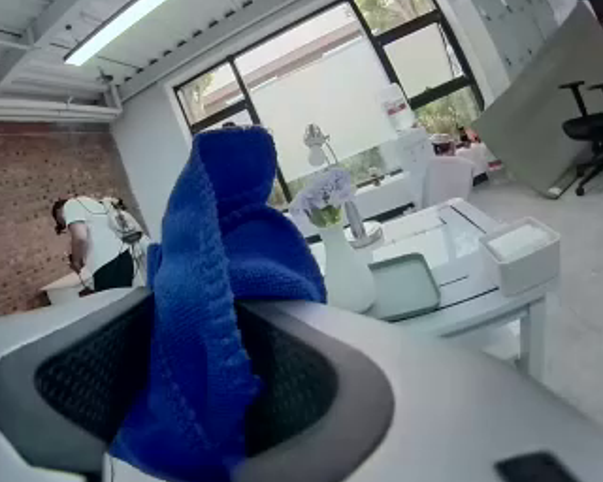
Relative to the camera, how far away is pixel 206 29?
259.7cm

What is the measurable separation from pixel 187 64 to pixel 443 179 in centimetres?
315.8

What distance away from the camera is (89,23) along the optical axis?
148.3cm

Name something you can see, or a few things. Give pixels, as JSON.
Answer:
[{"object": "blue cloth", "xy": [210, 305]}]

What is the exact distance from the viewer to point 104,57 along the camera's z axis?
6.876 feet

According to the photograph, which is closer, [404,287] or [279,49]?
[404,287]

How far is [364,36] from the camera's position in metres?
2.907

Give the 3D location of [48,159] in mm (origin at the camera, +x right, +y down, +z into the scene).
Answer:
(-2733, -760, 2205)

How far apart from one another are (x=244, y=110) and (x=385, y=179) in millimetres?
1905

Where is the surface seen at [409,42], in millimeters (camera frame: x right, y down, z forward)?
(1440, -2168, 2925)

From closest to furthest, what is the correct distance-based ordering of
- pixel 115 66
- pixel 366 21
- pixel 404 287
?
pixel 404 287
pixel 115 66
pixel 366 21

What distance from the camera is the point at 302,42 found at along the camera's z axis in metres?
2.988

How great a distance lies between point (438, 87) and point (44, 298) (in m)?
4.812

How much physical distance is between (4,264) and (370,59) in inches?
174.66

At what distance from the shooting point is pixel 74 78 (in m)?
2.150

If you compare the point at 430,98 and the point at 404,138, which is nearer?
the point at 404,138

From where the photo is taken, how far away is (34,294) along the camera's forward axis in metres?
1.970

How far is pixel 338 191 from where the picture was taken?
2.006ft
